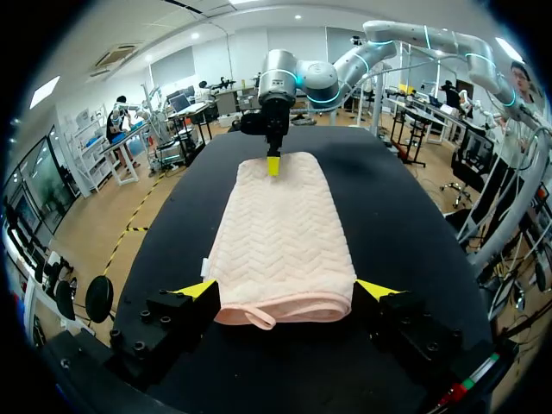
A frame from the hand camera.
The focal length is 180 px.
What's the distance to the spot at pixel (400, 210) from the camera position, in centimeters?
32.7 centimeters
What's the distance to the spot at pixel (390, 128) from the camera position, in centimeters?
260.5 centimeters
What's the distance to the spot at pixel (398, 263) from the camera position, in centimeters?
24.3 centimeters
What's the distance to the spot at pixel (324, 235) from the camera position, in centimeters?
26.7 centimeters
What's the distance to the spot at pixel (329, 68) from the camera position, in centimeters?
31.7 centimeters
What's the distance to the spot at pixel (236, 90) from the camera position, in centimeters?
266.7 centimeters
